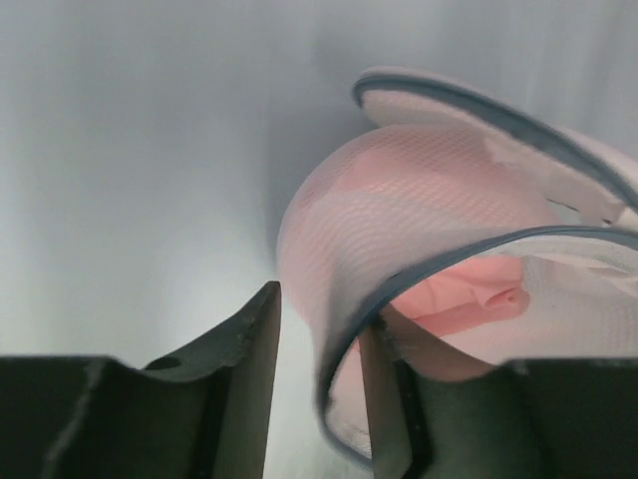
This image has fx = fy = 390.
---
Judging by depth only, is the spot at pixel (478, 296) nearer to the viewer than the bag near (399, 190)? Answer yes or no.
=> no
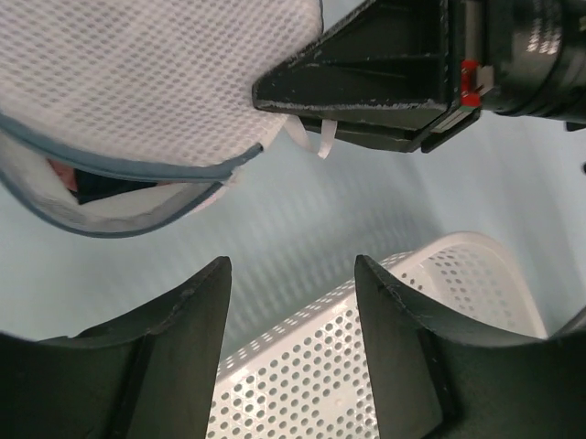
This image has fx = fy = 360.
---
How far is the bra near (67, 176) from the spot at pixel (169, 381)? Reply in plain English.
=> It comes to 11.1 centimeters.
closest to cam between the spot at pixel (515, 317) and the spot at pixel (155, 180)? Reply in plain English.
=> The spot at pixel (155, 180), by the look of it.
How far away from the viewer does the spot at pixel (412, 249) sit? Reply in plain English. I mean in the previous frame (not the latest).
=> It's about 14.8 centimeters away.
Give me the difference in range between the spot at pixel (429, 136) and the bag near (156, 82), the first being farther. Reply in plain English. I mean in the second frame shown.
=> The spot at pixel (429, 136) is 3.4 centimeters farther back.
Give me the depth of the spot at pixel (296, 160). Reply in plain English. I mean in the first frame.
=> It's 23.9 centimeters away.
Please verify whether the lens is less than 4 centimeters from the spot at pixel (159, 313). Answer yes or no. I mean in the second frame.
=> no
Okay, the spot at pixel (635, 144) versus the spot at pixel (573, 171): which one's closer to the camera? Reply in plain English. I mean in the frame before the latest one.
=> Should be the spot at pixel (573, 171).
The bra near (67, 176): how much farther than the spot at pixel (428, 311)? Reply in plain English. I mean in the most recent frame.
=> By about 6.1 centimeters.
